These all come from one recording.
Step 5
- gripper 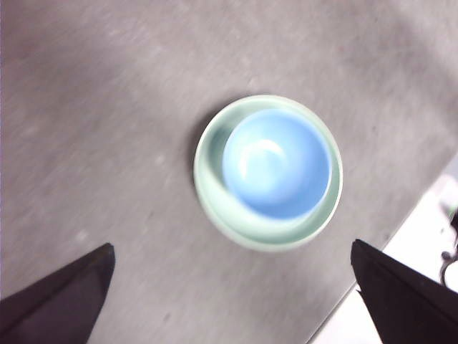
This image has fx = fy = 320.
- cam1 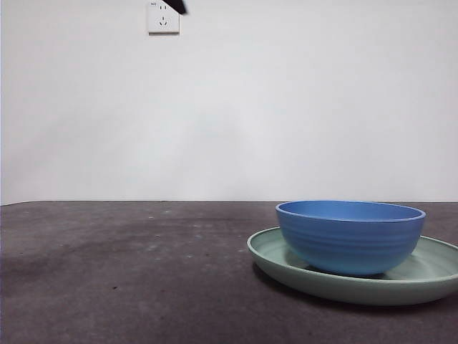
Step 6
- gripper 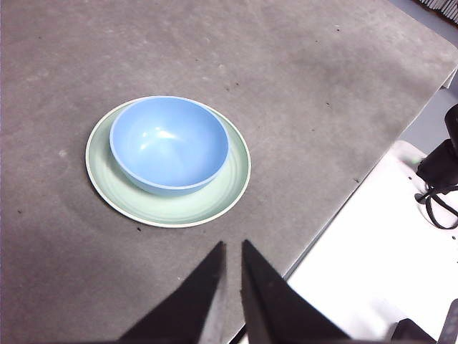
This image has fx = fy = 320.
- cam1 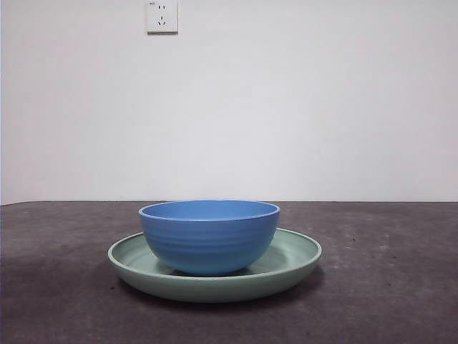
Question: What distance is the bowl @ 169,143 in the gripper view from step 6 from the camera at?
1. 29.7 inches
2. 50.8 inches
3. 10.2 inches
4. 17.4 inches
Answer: 4. 17.4 inches

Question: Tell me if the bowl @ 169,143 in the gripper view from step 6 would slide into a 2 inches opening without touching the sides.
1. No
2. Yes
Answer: 1. No

